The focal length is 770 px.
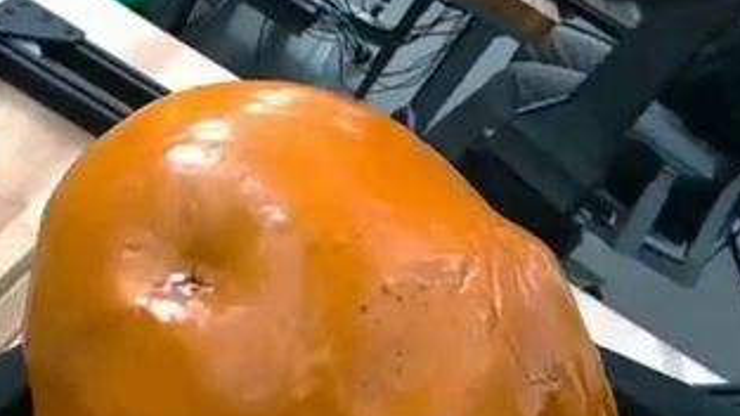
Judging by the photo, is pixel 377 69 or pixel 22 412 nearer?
pixel 22 412

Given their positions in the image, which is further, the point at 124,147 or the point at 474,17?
the point at 474,17

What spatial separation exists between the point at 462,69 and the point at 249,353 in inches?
58.20

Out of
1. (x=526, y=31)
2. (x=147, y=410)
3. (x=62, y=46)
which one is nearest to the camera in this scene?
(x=147, y=410)

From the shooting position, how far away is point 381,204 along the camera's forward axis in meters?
0.076

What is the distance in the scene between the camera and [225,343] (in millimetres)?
66

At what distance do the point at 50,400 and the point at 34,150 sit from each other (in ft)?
1.451

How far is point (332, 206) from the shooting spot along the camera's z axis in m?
0.074

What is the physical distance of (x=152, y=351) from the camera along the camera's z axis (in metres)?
0.066

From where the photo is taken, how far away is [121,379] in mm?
66

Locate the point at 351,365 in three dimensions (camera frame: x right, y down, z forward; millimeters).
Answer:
(-2, 14, 67)

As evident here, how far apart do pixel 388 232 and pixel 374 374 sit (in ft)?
0.045

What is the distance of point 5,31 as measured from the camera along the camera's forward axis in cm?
51.2

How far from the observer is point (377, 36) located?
2.667 metres

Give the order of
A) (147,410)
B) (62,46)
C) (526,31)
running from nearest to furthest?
1. (147,410)
2. (62,46)
3. (526,31)

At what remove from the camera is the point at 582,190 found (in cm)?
47.6

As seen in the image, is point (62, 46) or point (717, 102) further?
point (717, 102)

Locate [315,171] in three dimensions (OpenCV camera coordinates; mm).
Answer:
(-6, -4, 76)

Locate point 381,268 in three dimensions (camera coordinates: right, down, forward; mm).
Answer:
(1, 6, 71)

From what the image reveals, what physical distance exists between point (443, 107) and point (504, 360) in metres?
1.530

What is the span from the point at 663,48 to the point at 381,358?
46.3 centimetres

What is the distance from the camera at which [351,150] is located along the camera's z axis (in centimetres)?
8.1

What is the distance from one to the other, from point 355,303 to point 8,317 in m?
0.355
